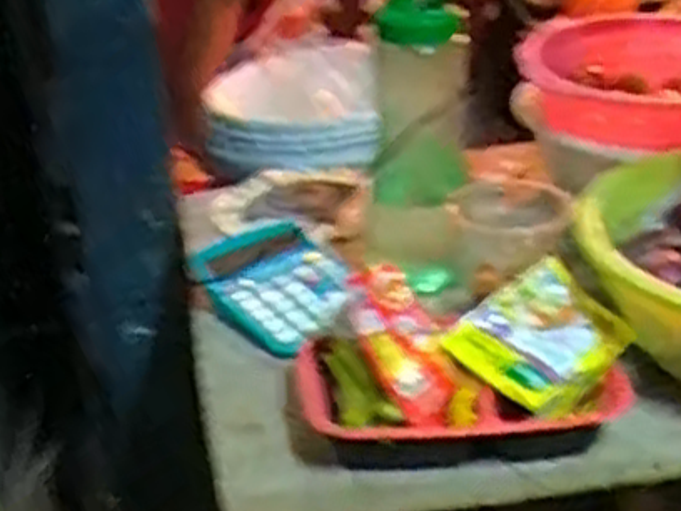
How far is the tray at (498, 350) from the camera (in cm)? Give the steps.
Opposite edges: (328, 346), (632, 335)
Physical size ≈ 21.8 cm
Apparent size = √((632 - 328)² + (346 - 335)²) = 304 px
Focal length ≈ 1140 px
Distance = focal length × physical size / apparent size = 1140 × 21.8 / 304 = 81.8 cm
